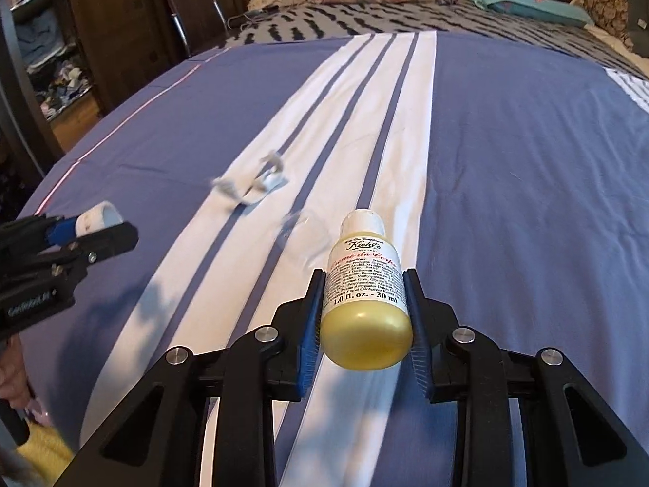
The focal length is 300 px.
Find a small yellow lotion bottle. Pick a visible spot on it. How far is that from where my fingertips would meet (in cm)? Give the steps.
Where the fingertips would meet: at (363, 288), depth: about 12.9 cm
Small yellow lotion bottle: at (365, 295), depth: about 9.0 cm
Forward = object depth - fingertip depth = 9.0 - 12.9 = -3.9 cm
Right of the fingertips: about 0.0 cm
Down from the fingertips: about -0.9 cm
Straight-line distance = sqrt(forward^2 + right^2 + down^2) = sqrt((-3.9)^2 + 0.0^2 + (-0.9)^2) = 4.0 cm
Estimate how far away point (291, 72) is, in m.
0.49
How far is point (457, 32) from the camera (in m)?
0.65
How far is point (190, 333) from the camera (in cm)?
16.6
